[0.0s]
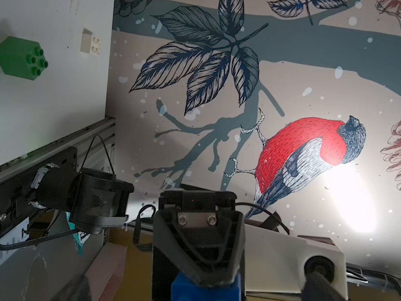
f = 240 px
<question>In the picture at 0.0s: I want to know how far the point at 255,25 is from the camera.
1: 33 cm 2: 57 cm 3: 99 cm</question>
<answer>2</answer>
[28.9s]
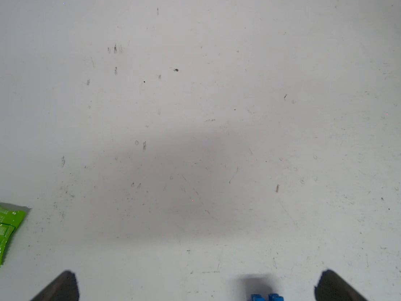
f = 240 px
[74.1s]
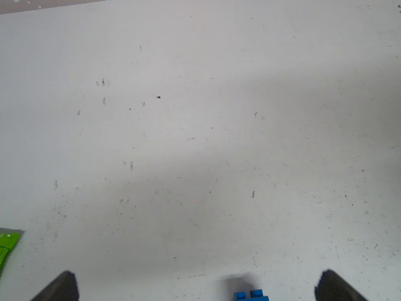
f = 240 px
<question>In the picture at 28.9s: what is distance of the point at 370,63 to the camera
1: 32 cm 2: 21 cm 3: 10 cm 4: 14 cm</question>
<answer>1</answer>
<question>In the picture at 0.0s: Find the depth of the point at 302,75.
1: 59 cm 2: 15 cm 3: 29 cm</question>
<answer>1</answer>
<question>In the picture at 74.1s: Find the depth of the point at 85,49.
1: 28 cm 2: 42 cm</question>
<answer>2</answer>
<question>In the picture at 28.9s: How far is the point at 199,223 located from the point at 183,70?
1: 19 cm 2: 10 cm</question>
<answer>1</answer>
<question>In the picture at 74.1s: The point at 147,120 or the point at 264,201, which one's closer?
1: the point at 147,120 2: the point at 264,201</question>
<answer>2</answer>
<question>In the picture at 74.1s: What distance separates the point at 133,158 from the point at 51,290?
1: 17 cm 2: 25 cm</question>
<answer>2</answer>
